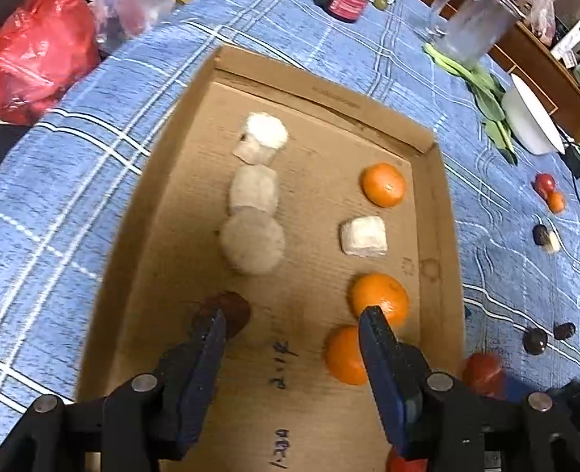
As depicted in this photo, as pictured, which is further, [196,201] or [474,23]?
[474,23]

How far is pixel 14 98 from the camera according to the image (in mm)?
418

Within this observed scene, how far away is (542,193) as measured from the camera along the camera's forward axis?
1.316 ft

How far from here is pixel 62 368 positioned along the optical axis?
0.135 metres

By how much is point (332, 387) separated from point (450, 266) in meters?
0.120

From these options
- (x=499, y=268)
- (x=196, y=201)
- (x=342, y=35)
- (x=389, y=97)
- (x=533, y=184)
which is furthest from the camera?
(x=533, y=184)

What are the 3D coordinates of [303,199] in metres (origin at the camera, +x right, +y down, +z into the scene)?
(0.009, -0.025, 0.237)

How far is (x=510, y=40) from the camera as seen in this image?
750mm

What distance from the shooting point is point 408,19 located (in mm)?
481

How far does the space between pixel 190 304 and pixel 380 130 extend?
0.681ft

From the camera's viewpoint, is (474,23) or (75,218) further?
(474,23)

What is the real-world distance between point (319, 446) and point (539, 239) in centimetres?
35.6

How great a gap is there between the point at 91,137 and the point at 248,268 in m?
0.132

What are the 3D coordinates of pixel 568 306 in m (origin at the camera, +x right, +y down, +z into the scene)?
(0.359, 0.096, 0.338)

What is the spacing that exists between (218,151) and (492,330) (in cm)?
27.0

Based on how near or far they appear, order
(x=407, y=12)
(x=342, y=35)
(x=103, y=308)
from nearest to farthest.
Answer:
(x=103, y=308), (x=342, y=35), (x=407, y=12)

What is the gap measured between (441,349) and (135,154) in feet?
0.783

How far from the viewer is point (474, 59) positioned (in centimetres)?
44.1

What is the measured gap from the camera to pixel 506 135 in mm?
417

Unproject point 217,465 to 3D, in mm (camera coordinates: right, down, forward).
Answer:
(-37, 116, 146)

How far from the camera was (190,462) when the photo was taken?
14.2 centimetres

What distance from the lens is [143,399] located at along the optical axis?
0.235ft

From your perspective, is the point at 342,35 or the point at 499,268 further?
the point at 342,35
